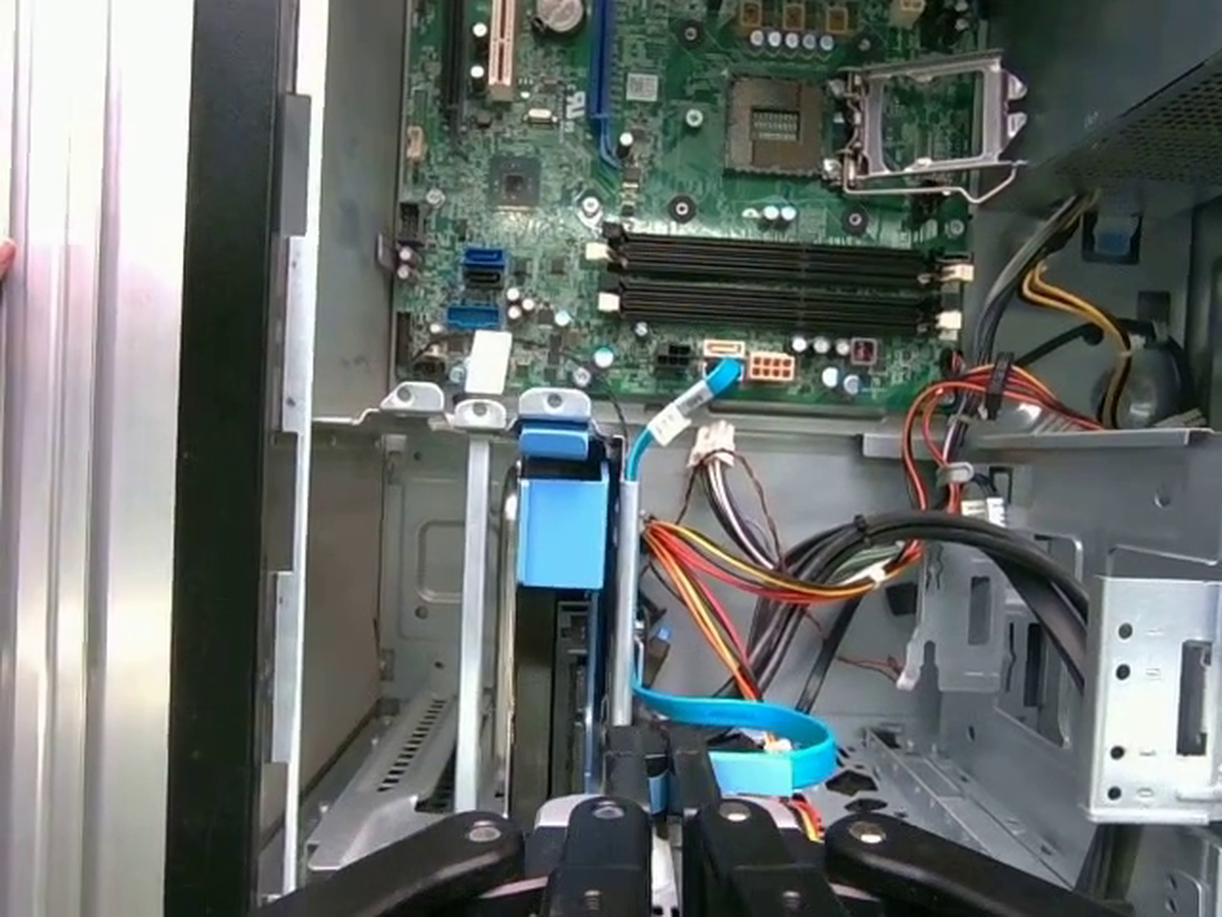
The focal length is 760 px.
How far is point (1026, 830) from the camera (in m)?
0.264
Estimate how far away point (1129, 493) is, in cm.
22.4
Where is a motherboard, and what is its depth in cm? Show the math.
Position in the image: (631, 195)
Edges: (400, 205), (969, 205)
Size in pixels = 969 - 400 = 569 px
True size ≈ 24.4 cm
Distance = focal length * true size / size in pixels = 760 * 24.4 / 569 = 32.6 cm
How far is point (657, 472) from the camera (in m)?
0.337
